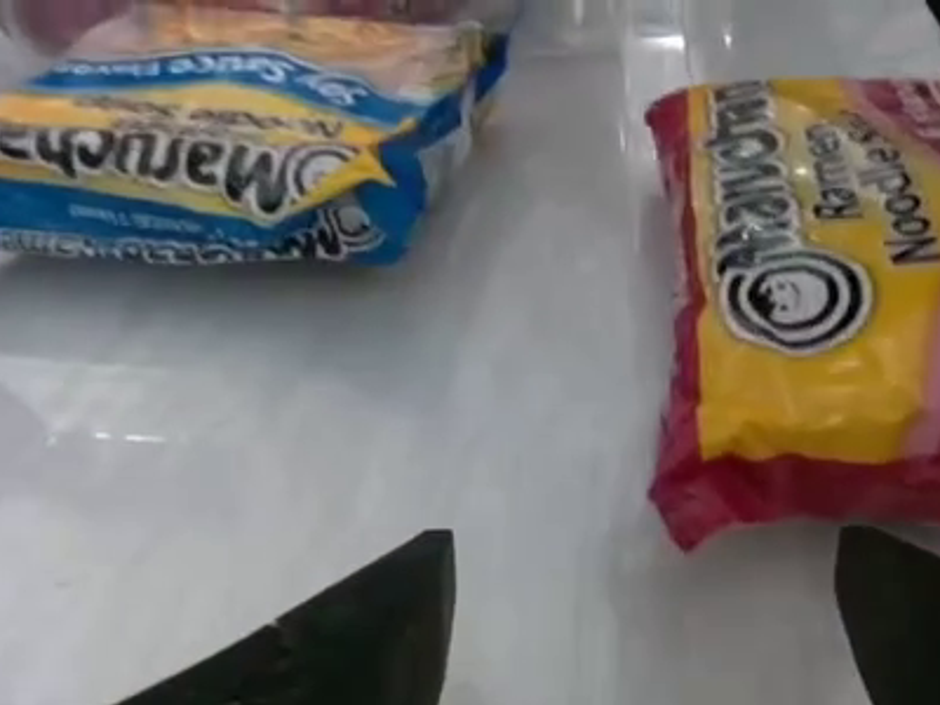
In gripper terms, how much left/right and up/down until the tool tip points at the yellow-blue Maruchan packet in cm? Use signs: + is right and up.
(-8.7, 5.7)
